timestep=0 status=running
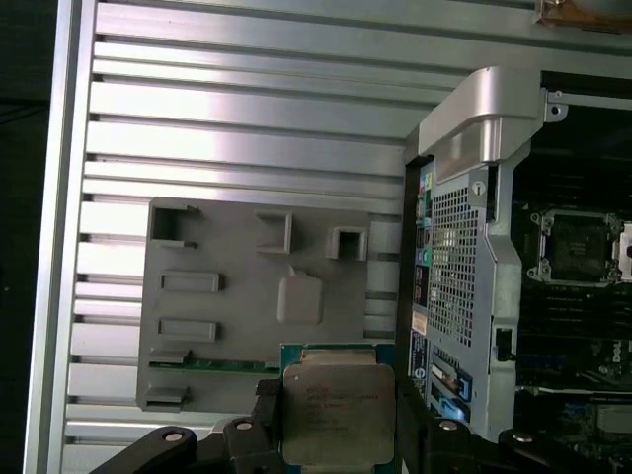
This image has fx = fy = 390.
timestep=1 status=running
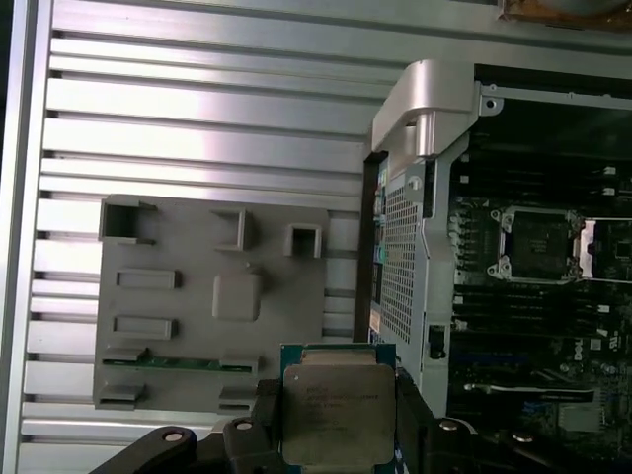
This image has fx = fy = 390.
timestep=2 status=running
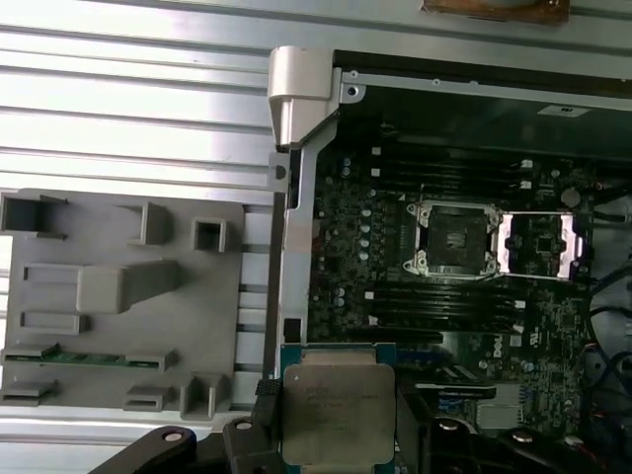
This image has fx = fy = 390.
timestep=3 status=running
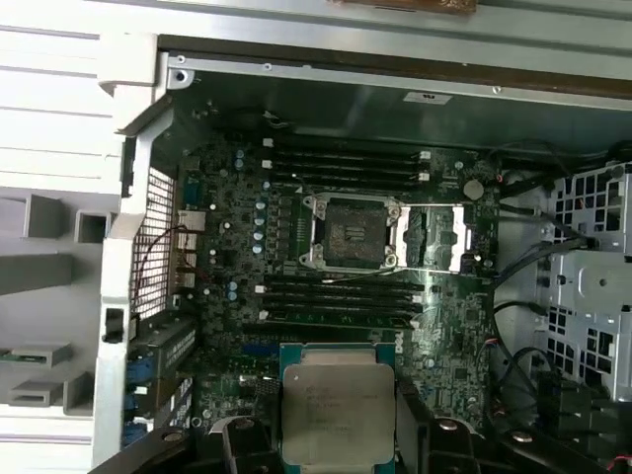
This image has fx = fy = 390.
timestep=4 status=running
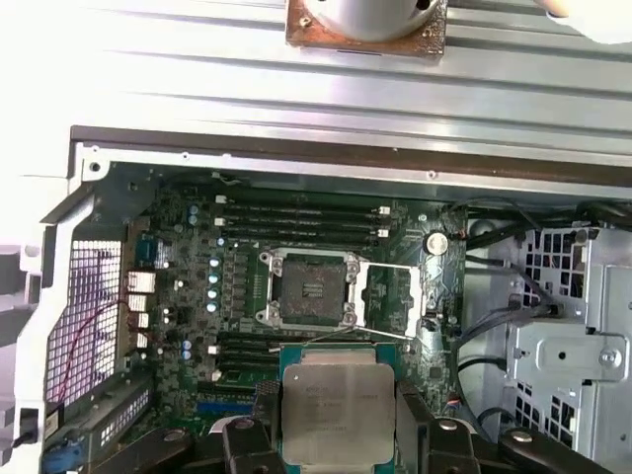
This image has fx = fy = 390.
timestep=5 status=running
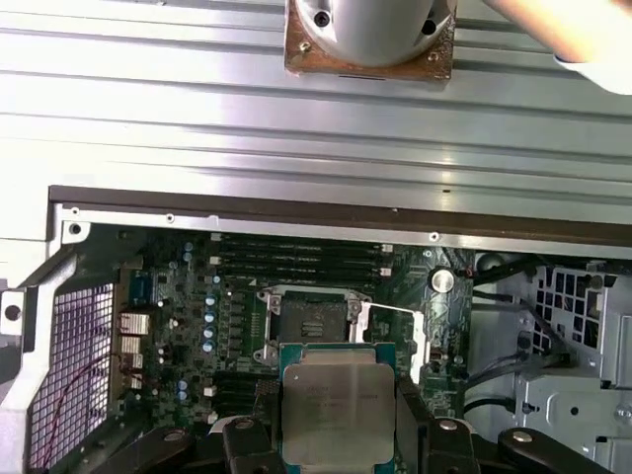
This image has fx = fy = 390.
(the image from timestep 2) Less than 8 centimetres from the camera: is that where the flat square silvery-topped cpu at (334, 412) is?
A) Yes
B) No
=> B) No
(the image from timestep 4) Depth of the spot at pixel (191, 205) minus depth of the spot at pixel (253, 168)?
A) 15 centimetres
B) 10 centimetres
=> A) 15 centimetres
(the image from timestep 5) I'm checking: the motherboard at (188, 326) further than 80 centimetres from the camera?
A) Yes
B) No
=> B) No
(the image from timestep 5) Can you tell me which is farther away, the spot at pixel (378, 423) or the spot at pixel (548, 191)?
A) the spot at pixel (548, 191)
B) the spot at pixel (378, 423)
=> A) the spot at pixel (548, 191)
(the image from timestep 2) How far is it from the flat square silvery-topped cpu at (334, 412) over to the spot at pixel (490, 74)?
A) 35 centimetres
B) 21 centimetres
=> B) 21 centimetres
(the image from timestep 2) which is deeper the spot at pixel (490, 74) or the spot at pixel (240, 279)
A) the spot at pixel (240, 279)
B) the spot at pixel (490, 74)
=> A) the spot at pixel (240, 279)
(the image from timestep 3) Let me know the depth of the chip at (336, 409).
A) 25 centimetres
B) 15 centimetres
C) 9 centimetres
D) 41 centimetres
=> B) 15 centimetres
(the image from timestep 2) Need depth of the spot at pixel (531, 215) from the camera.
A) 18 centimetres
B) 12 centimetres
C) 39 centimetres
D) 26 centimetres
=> C) 39 centimetres
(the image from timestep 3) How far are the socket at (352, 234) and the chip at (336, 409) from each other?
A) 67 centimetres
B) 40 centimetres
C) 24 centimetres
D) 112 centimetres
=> C) 24 centimetres
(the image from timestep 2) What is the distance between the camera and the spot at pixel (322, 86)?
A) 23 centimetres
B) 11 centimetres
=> A) 23 centimetres
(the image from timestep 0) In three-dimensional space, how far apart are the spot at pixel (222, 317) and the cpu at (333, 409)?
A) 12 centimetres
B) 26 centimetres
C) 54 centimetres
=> B) 26 centimetres
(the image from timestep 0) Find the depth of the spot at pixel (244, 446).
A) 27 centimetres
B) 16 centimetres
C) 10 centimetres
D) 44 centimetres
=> C) 10 centimetres
